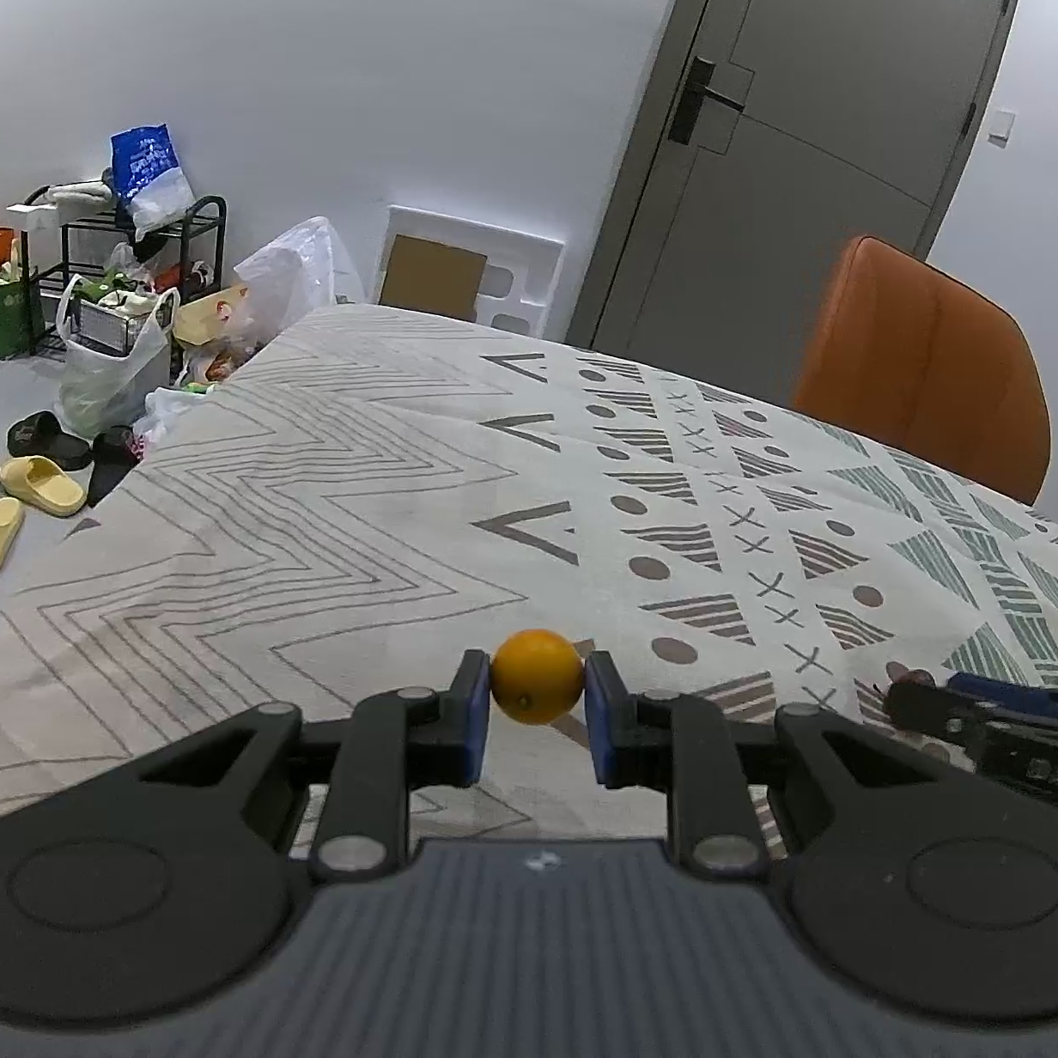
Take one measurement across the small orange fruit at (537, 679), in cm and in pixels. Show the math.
Physical size ≈ 2.2 cm
Endpoints: (537, 629), (537, 723)
Size in the image = 723 - 629 = 94 px
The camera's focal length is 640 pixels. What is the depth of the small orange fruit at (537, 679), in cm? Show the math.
Distance = focal length * physical size / size in the image = 640 * 2.2 / 94 = 15.0 cm
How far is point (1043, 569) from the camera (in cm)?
39.8
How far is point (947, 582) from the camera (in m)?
0.331
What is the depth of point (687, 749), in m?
0.085
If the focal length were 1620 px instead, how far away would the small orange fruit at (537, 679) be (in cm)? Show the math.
Distance = focal length * physical size / size in the image = 1620 * 2.2 / 94 = 37.9 cm
